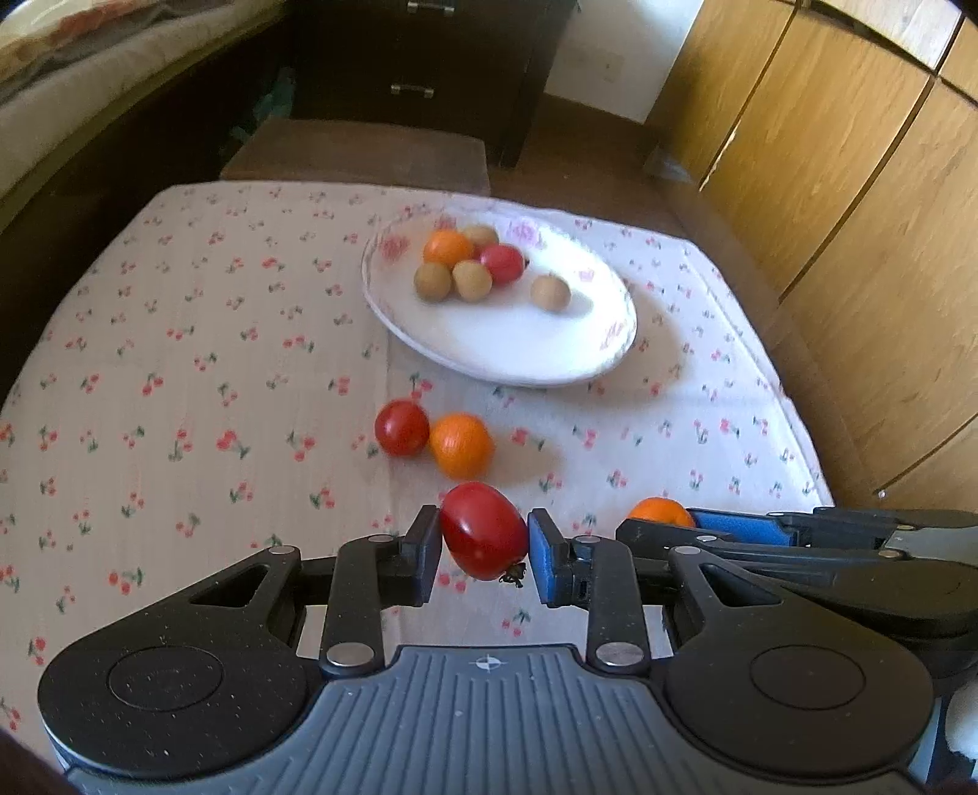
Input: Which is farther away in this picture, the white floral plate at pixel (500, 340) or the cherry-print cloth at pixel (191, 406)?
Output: white floral plate
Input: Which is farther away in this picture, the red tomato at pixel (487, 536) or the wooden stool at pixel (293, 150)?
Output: wooden stool
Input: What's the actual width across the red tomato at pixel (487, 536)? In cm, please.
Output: 2.6
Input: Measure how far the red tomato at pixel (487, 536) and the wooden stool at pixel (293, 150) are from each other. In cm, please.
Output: 45.3
